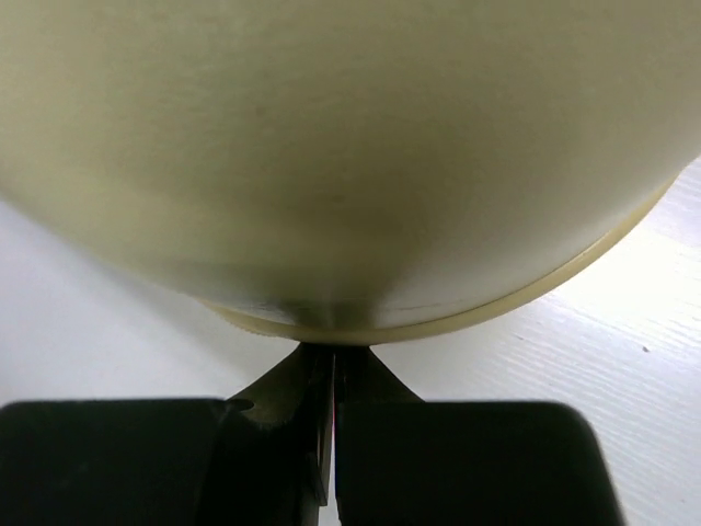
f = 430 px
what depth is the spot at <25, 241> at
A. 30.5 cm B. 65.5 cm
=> A. 30.5 cm
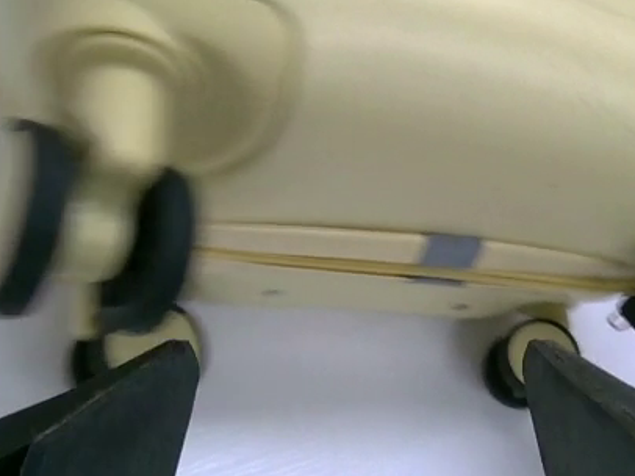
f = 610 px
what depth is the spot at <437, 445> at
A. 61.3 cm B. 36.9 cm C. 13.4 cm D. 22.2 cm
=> B. 36.9 cm
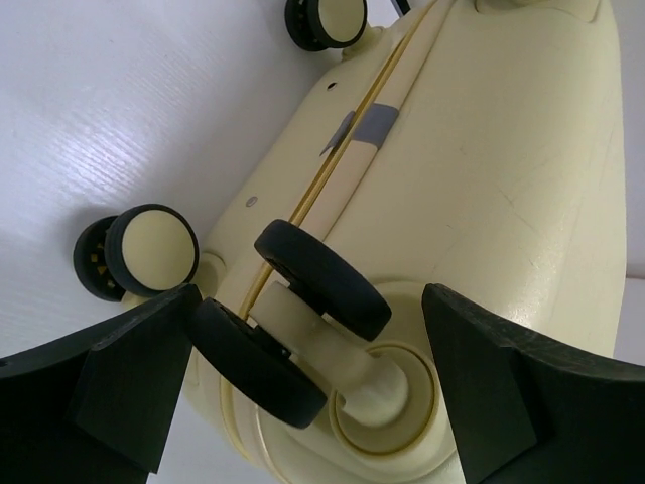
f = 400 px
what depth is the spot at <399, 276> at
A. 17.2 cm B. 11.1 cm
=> A. 17.2 cm
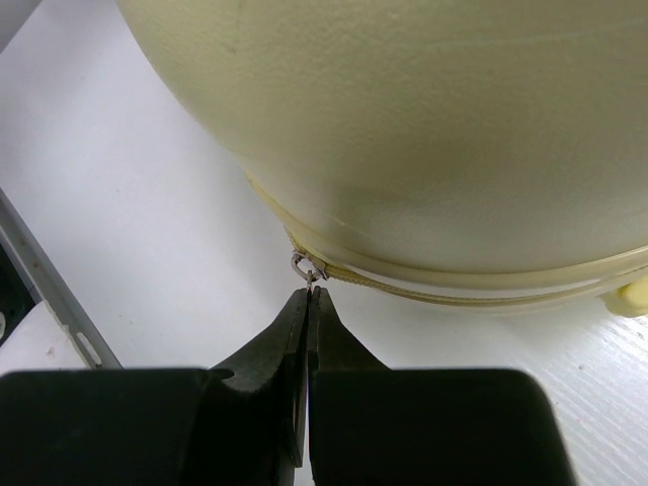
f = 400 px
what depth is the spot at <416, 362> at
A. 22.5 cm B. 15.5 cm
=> A. 22.5 cm
